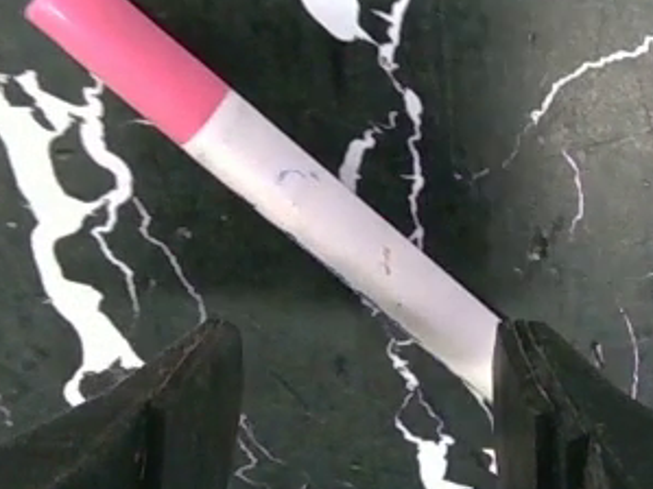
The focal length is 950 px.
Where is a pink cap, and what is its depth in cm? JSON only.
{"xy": [84, 14], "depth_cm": 14.0}
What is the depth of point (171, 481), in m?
0.11
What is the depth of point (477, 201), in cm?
16.5
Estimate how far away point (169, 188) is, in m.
0.16
